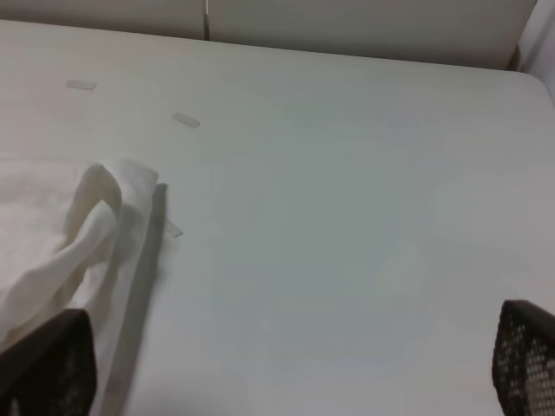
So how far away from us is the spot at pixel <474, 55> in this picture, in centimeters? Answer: The spot at pixel <474, 55> sits 68.8 centimeters from the camera.
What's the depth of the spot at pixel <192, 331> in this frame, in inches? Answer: Relative to the camera, the spot at pixel <192, 331> sits at a depth of 14.9 inches.
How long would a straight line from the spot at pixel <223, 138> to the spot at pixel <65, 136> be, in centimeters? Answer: The spot at pixel <223, 138> and the spot at pixel <65, 136> sit about 15.3 centimeters from each other.
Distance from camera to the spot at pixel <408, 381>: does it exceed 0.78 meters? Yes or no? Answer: no
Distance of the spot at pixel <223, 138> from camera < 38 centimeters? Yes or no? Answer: no
